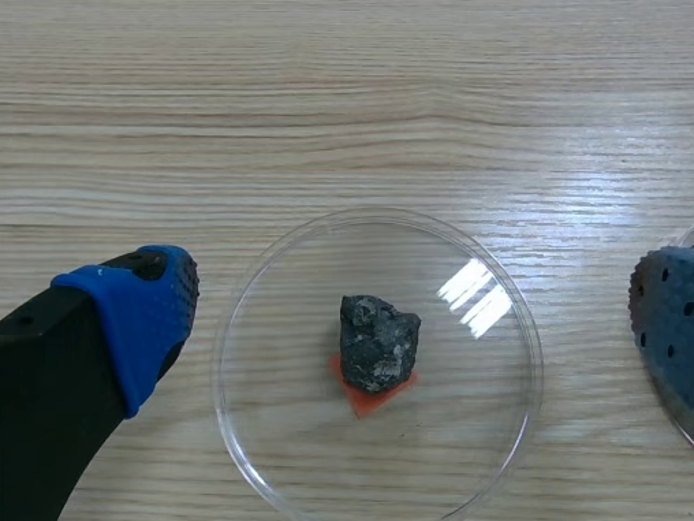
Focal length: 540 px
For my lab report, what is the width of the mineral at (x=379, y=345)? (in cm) I'd put it at 2.2 centimetres.
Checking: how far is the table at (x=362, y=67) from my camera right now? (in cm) 19.5 centimetres from the camera.
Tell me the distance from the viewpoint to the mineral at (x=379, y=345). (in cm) The camera is 14.5 centimetres from the mineral at (x=379, y=345).
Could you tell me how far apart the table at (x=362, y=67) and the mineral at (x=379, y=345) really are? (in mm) My estimate is 106 millimetres.
